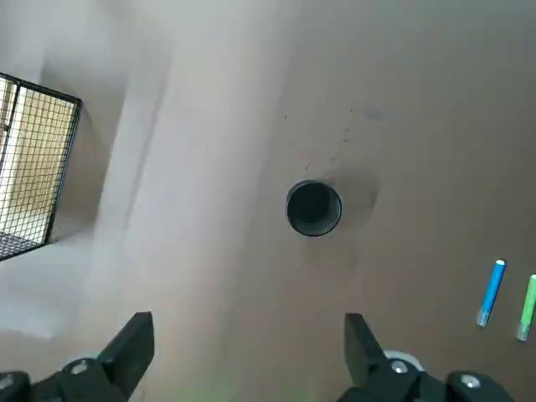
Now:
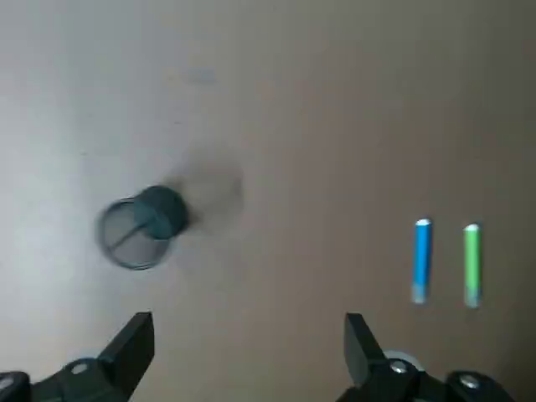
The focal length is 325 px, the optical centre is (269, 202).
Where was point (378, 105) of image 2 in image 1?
[490, 168]
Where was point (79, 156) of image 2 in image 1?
[265, 144]
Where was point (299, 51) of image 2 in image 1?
[446, 116]
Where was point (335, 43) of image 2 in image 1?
[472, 118]
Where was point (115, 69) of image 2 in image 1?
[315, 93]
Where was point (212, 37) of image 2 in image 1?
[390, 90]
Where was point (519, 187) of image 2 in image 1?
out of view
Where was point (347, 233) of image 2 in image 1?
[441, 255]
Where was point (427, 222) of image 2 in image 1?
[503, 263]
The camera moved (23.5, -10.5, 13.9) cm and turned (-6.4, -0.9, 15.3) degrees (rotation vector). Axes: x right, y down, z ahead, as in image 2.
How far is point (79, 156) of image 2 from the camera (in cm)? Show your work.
Match in image 1: (265, 144)
Lens distortion: small
Without the rotation = (265, 144) rotated by (6.4, 0.9, -15.3) degrees = (250, 109)
Parallax in x = 250 - 79 = 171 px
Pixels from centre = 250 - 269 = -19 px
Depth = (focal length · move right - pixels from centre · move ahead) / parallax = (325 · 23.5 - (-19) · 13.9) / 171 = (7637.5 - (-264.1)) / 171 = 7901.6 / 171 = 46.2 cm
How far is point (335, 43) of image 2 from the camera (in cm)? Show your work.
Match in image 1: (472, 118)
Lens distortion: small
Without the rotation = (472, 118) rotated by (6.4, 0.9, -15.3) degrees = (453, 22)
Parallax in x = 453 - 335 = 118 px
Pixels from centre = 453 - 269 = 184 px
Depth = (focal length · move right - pixels from centre · move ahead) / parallax = (325 · 23.5 - 184 · 13.9) / 118 = (7637.5 - 2557.6) / 118 = 5079.9 / 118 = 43.0 cm
